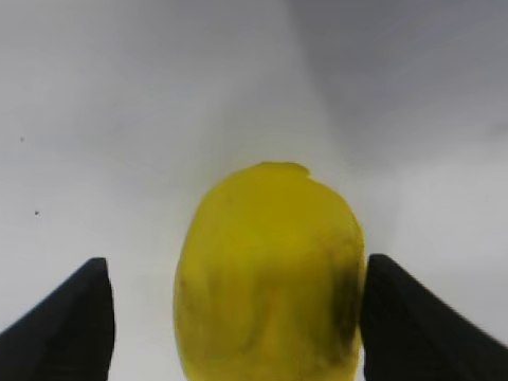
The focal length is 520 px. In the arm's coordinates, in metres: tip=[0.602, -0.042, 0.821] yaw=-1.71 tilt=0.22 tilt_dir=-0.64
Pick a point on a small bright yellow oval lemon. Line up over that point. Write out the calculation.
Small bright yellow oval lemon: at (267, 302)
Where the gripper would land: (235, 291)
Error right in the picture ~ 0.006 m
Error up in the picture ~ 0.001 m
Picture right, in the arm's axes = (cos(yaw), sin(yaw)) = (cos(-1.71), sin(-1.71)) = (-0.139, -0.990)
Picture up, in the arm's axes = (-sin(yaw), cos(yaw)) = (0.990, -0.139)
Move = error right * picture right + error up * picture up = 0.006 * (-0.139, -0.990) + 0.001 * (0.990, -0.139) = (0.000, -0.006) m
New position = tip + move = (0.602, -0.042) + (0.000, -0.006) = (0.602, -0.048) m
Length of the move = sqrt(0.000**2 + (-0.006)**2) = 0.006 m
Lined up before moving (within 0.02 m)? 0.006 < 0.02, so yes
